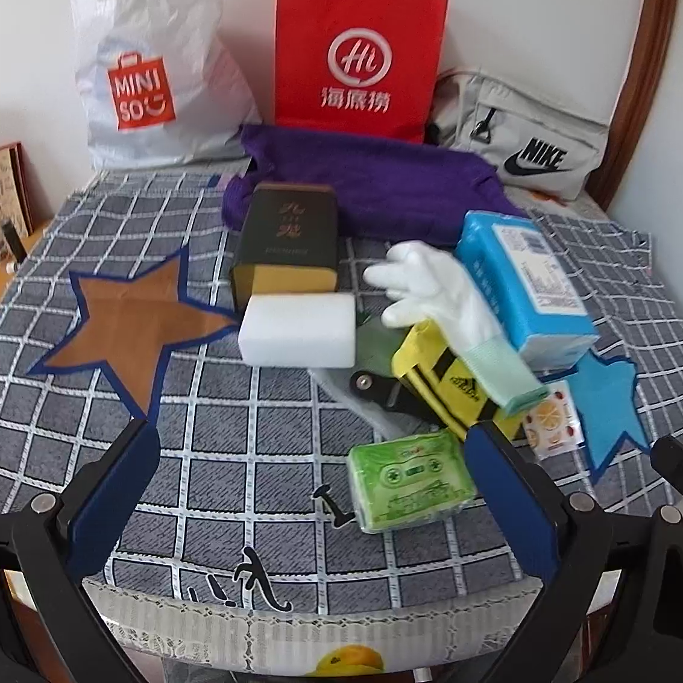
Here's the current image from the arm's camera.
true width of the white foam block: 2.1 in
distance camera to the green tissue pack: 7.9 in
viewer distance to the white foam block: 10.0 in
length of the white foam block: 3.2 in
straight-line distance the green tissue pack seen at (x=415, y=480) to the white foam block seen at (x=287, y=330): 5.1 in
